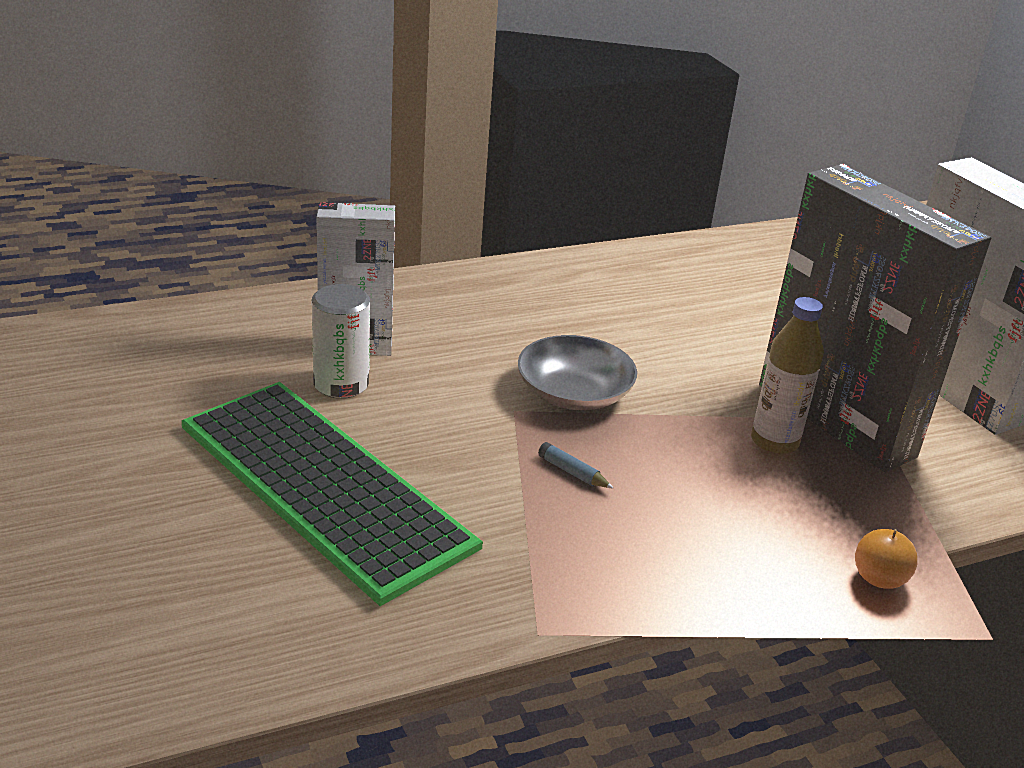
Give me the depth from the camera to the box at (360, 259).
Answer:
About 141 centimeters
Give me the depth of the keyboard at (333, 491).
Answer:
About 123 centimeters
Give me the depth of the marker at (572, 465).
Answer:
About 130 centimeters
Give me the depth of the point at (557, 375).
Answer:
About 147 centimeters
